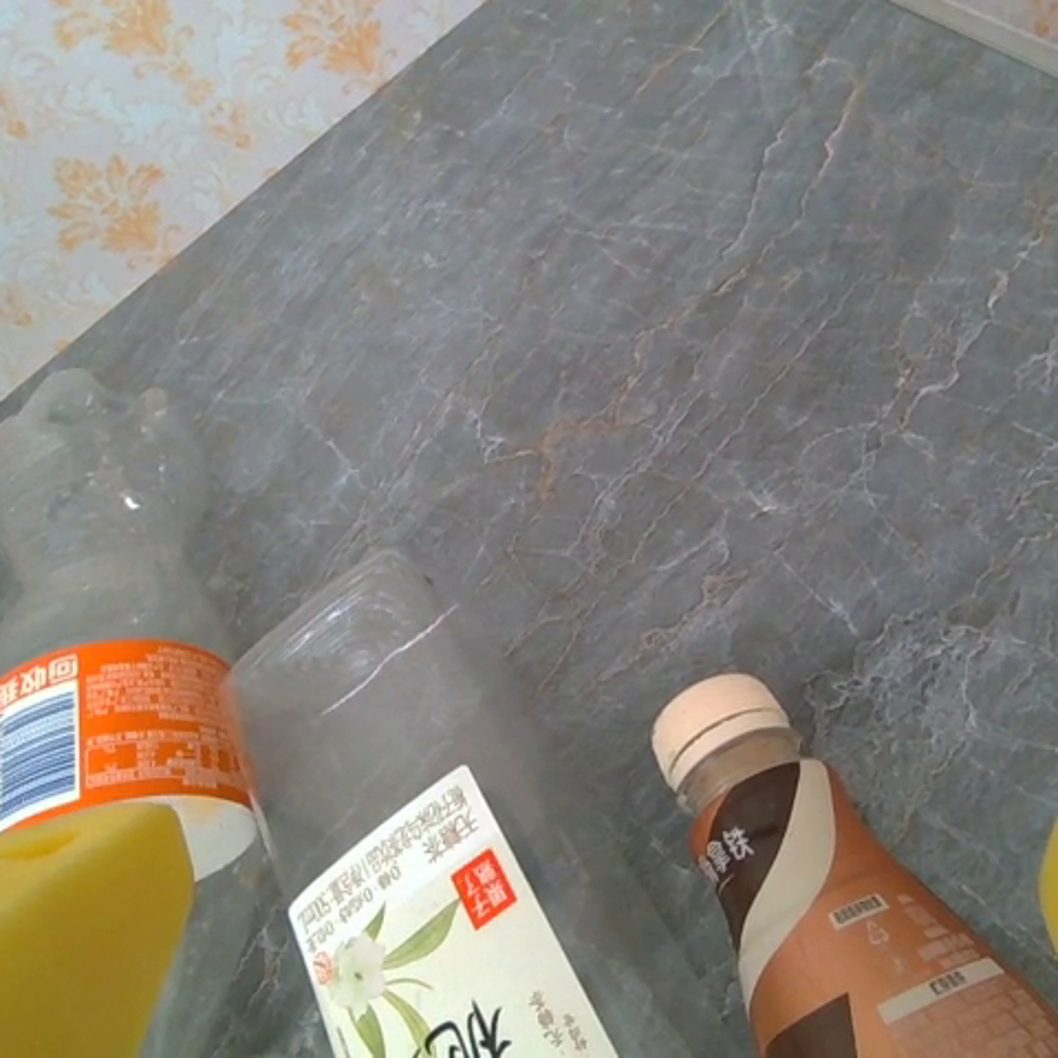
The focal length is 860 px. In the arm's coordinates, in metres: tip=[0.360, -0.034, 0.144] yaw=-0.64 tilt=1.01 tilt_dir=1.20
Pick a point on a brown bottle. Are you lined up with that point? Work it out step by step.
Brown bottle: pixel (856, 964)
Going straight down, the gripper lands at: (794, 909)
Gap right in the picture ≈ 0.011 m
Gap up in the picture ≈ -0.010 m
Picture right, in the arm's axes = (cos(yaw), sin(yaw)) = (cos(-0.64), sin(-0.64)) = (0.802, -0.597)
Picture up, in the arm's axes = (-sin(yaw), cos(yaw)) = (0.597, 0.802)
Move = gap right × picture right + gap up × picture up = 0.011 × (0.802, -0.597) + (-0.010) × (0.597, 0.802) = (0.003, -0.015) m
Target = tip + move = (0.360, -0.034) + (0.003, -0.015) = (0.363, -0.049) m
Length of the move = √(0.003² + (-0.015)²) = 0.015 m
Lined up (within 0.02 m)? 0.015 < 0.02, so yes
